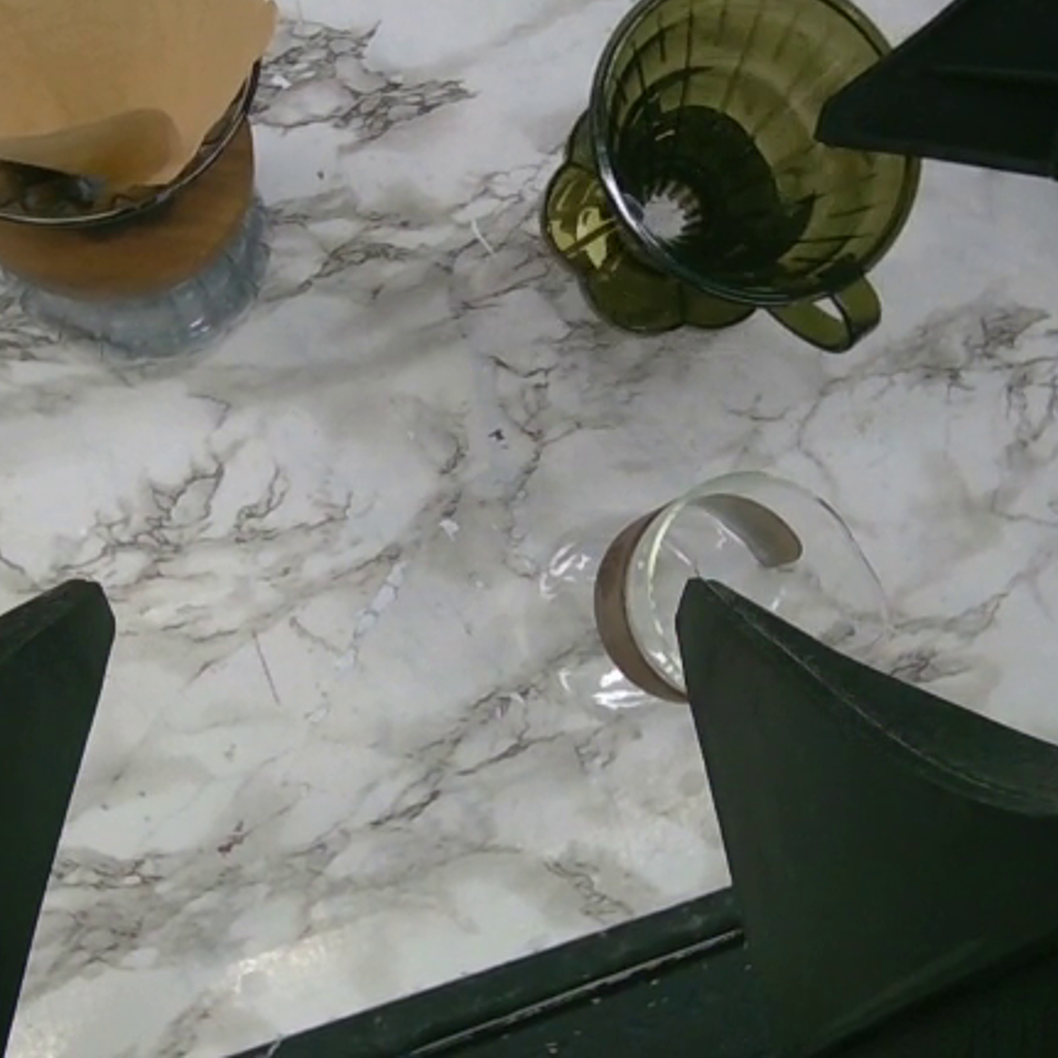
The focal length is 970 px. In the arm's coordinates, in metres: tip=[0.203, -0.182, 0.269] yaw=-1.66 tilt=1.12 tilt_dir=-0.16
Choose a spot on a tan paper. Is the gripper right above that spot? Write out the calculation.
Tan paper: at (62, 25)
Where the gripper would land: (330, 675)
Offset right in the picture ≈ -0.090 m
Offset up in the picture ≈ 0.182 m
Picture right, in the arm's axes = (cos(yaw), sin(yaw)) = (cos(-1.66), sin(-1.66)) = (-0.089, -0.996)
Picture up, in the arm's axes = (-sin(yaw), cos(yaw)) = (0.996, -0.089)
Move = offset right * picture right + offset up * picture up = -0.090 * (-0.089, -0.996) + 0.182 * (0.996, -0.089) = (0.189, 0.073) m
Goal = tip + move = (0.203, -0.182) + (0.189, 0.073) = (0.392, -0.109) m
Distance to move = sqrt(0.189^2 + 0.073^2) = 0.203 m
Lined up (within 0.02 m)? 0.203 >= 0.02, so no
